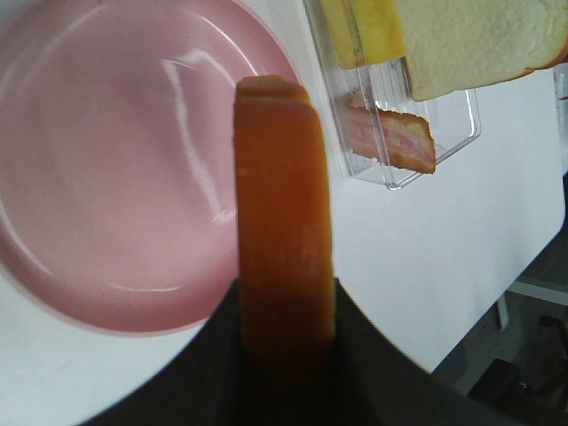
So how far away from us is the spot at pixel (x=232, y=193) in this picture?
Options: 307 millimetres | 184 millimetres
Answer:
307 millimetres
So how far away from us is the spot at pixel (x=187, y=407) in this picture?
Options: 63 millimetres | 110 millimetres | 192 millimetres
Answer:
63 millimetres
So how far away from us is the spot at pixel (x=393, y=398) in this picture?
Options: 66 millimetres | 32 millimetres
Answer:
66 millimetres
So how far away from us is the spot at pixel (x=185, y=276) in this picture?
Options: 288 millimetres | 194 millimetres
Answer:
288 millimetres
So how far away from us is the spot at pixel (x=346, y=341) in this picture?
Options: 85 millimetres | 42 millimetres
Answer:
85 millimetres
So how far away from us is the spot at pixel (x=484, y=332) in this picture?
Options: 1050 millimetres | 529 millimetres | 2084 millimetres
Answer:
2084 millimetres
